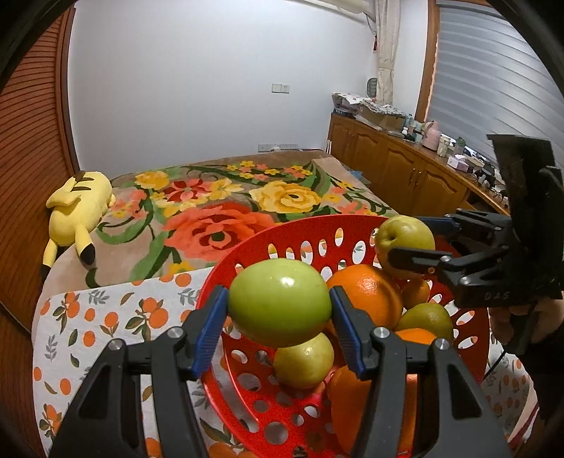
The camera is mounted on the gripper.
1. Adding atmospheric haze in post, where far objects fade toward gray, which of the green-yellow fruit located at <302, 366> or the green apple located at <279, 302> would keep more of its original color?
the green apple
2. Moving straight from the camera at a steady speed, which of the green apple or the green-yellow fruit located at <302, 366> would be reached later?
the green-yellow fruit
